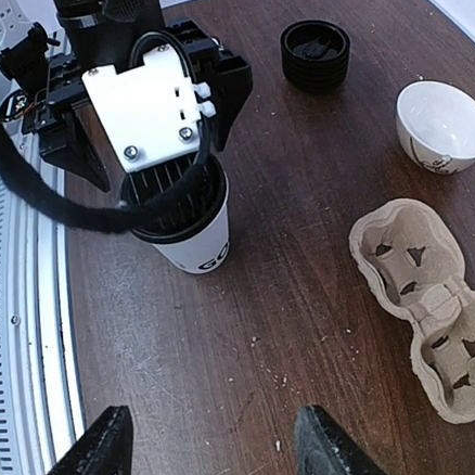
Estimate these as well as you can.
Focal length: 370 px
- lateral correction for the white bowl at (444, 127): right
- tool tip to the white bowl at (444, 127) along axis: 327mm
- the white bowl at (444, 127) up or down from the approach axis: up
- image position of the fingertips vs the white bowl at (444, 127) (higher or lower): lower
